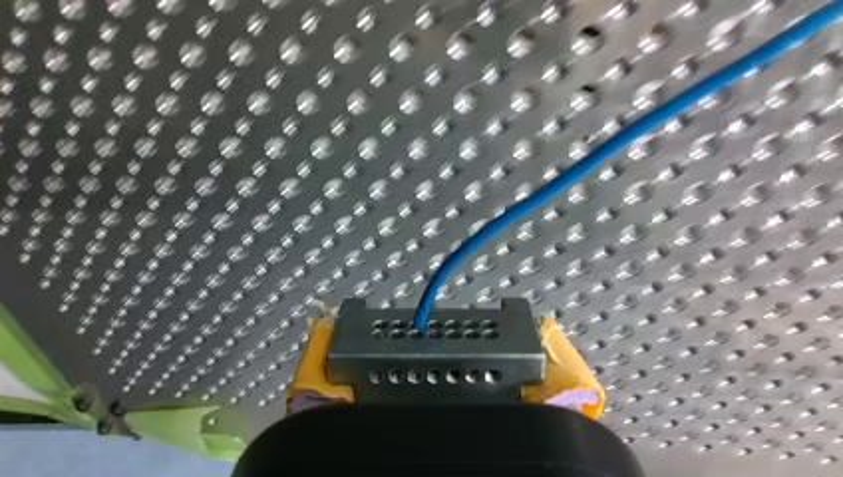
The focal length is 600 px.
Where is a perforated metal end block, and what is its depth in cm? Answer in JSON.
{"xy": [464, 362], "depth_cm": 11.1}
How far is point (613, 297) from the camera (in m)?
0.263
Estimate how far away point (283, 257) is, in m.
0.288
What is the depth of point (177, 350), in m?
0.363
